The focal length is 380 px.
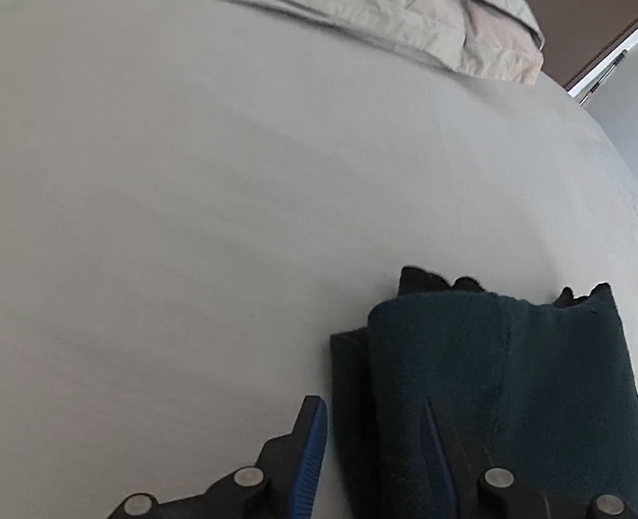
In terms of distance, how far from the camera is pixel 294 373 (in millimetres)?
178

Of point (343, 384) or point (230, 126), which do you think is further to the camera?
point (230, 126)

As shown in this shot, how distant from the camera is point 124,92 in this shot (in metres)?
0.237

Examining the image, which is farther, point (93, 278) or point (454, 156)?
point (454, 156)

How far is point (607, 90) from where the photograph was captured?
199.6cm

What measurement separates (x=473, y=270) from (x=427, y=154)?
12.6cm

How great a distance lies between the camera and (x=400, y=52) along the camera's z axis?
457 millimetres

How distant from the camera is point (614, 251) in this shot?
0.466 meters

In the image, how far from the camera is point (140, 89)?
24.5 centimetres

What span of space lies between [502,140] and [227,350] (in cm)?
44.7

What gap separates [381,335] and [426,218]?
13.3 centimetres

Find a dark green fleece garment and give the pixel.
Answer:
[557,405]

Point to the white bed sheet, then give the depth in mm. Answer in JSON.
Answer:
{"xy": [124, 249], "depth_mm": 178}

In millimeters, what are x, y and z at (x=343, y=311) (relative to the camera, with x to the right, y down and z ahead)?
(13, 29, 209)

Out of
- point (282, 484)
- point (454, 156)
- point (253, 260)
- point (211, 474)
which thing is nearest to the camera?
point (282, 484)

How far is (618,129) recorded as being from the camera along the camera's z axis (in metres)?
1.856

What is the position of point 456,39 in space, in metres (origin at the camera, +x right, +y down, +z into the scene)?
(0.178, -0.316, 0.449)

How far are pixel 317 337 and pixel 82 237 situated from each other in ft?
0.447

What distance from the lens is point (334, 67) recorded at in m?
0.366
